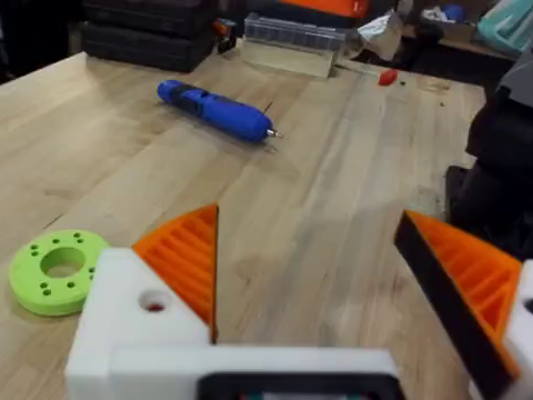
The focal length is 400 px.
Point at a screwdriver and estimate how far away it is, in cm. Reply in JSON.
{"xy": [231, 116], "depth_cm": 57.2}
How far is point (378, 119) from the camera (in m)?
0.675
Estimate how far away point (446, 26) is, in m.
1.623
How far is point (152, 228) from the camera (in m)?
0.427
